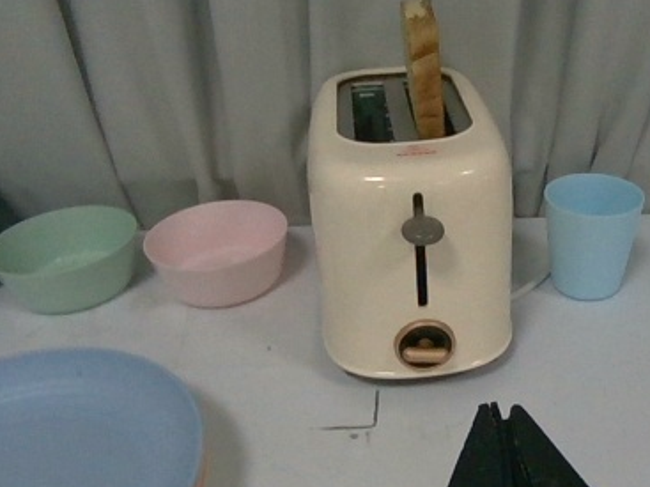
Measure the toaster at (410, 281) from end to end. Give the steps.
Real size ≈ 19.2 cm
Edge pixels: (410, 105), (410, 378)
Apparent size = 378 - 105 = 273 px
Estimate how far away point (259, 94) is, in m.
0.585
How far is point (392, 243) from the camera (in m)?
0.418
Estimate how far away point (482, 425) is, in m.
0.092
